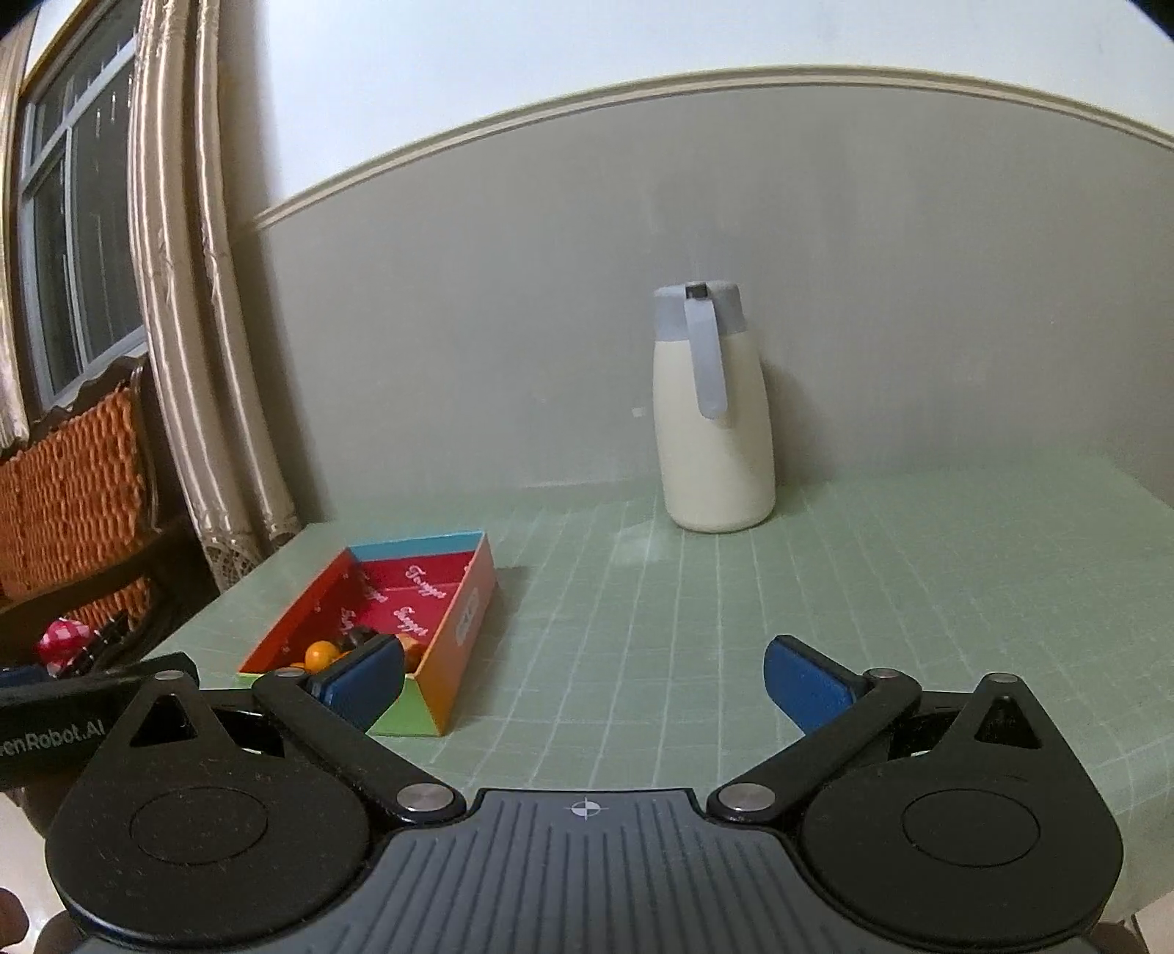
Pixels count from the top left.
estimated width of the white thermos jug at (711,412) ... 4.9 in
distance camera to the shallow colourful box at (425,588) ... 23.0 in
